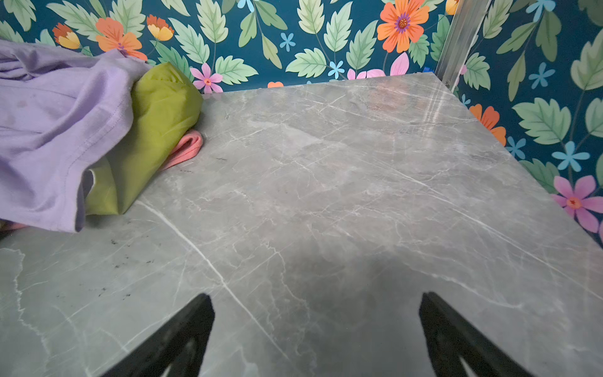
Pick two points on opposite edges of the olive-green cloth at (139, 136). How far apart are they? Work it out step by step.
Real size ≈ 18.5 cm
Edge pixels: (85, 204), (186, 77)
Size in pixels = √((186 - 85)² + (204 - 77)²) = 162 px
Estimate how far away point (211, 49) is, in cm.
38.0
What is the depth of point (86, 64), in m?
0.278
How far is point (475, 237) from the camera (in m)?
0.192
